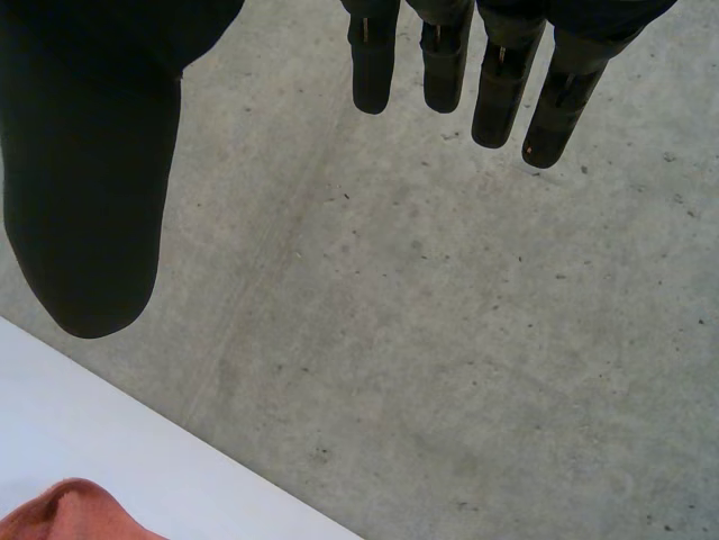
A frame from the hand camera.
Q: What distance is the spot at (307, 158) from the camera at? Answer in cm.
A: 68.4 centimetres
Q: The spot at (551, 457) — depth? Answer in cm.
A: 58.7 centimetres
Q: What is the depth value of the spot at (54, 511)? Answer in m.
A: 0.368 metres
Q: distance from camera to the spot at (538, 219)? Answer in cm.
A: 61.7 centimetres
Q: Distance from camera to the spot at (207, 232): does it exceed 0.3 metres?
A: yep
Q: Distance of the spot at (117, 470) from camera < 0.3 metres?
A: nope
